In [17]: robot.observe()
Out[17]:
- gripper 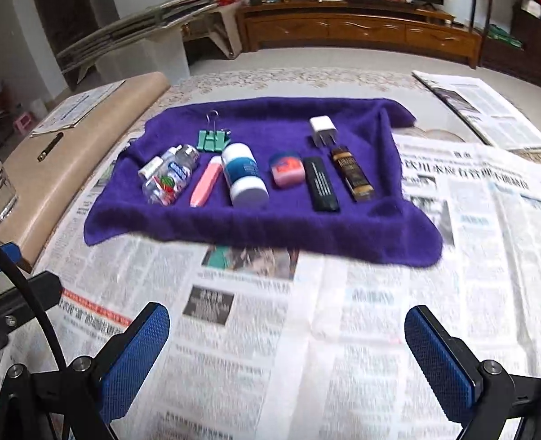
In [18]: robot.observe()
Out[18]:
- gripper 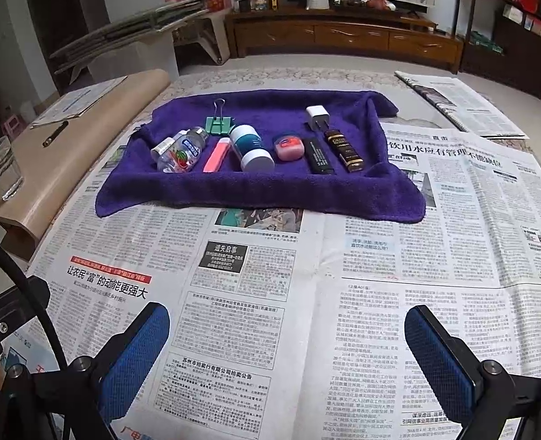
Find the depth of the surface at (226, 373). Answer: In camera coordinates, the surface at (226, 373) has a depth of 0.188 m.
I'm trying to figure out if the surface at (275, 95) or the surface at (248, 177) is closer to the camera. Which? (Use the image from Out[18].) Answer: The nearer to the camera, of the surface at (275, 95) and the surface at (248, 177), is the surface at (248, 177).
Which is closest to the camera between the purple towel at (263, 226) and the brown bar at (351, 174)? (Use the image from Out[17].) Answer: Looking at the purple towel at (263, 226) and the brown bar at (351, 174), what sits nearer the lens is the purple towel.
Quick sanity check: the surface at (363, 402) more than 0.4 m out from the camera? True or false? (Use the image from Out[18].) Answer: false
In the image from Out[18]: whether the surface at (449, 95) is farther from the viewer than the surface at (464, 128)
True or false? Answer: true
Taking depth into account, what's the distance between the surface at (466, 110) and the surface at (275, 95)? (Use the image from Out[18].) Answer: From the surface at (466, 110) to the surface at (275, 95) it is 0.367 m.
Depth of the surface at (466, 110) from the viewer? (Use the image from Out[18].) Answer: The camera sees the surface at (466, 110) at a depth of 0.404 m.
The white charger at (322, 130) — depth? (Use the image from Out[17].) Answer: The estimated depth of the white charger at (322, 130) from the camera is 0.309 m.
